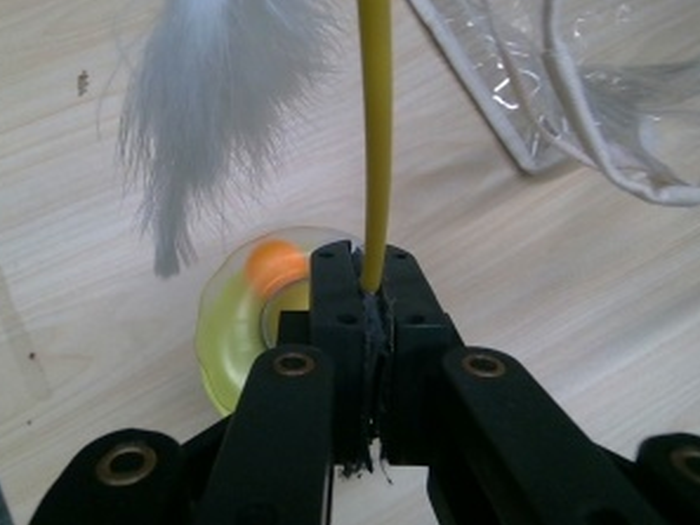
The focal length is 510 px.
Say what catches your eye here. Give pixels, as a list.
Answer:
- orange ball [274, 264]
- thin yellow stick [375, 118]
- white feather [206, 88]

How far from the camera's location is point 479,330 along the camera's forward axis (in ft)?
0.93

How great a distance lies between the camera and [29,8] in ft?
0.93

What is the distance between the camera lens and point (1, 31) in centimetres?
27.8

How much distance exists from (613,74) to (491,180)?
0.360 ft

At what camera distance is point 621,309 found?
0.30 m

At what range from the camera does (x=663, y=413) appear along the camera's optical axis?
289 mm

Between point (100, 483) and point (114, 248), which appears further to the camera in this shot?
point (114, 248)

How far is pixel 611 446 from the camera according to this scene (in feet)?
0.92

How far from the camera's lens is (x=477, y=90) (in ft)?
1.01

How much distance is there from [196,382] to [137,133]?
0.468ft

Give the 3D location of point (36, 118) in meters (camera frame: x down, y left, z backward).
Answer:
(-0.080, 0.174, -0.271)

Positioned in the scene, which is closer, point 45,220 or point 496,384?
point 496,384

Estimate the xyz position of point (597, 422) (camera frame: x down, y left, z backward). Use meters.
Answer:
(0.086, -0.131, -0.282)

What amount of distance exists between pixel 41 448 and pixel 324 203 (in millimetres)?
190

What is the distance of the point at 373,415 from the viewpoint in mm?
91

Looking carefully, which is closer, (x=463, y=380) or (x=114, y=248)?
(x=463, y=380)

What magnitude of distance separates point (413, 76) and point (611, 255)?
0.15 meters
